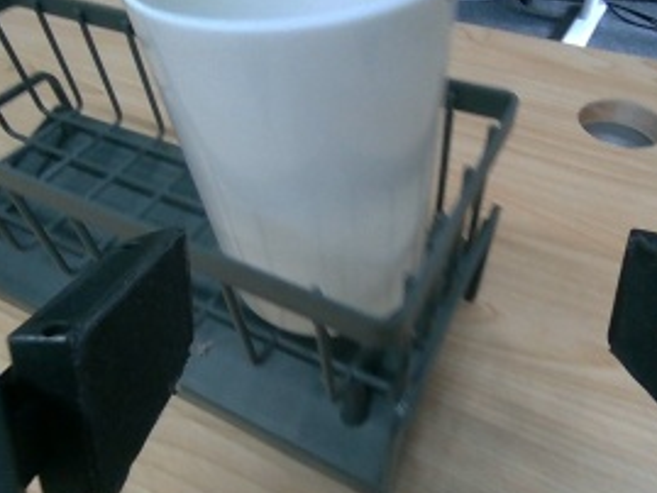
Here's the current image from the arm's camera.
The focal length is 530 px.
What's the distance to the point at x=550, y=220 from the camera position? Roughly 10 in from the viewpoint.
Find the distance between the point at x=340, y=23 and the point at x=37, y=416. Around 3 in.
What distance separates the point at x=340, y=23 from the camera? 4 in from the camera.
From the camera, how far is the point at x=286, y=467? 7 in, roughly.
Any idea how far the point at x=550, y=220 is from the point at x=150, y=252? Straight line: 9 in.
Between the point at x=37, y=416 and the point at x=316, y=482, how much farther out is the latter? Roughly 5 in.
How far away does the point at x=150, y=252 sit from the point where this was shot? It's about 3 in away.
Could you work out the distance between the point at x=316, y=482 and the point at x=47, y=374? Close to 6 in.
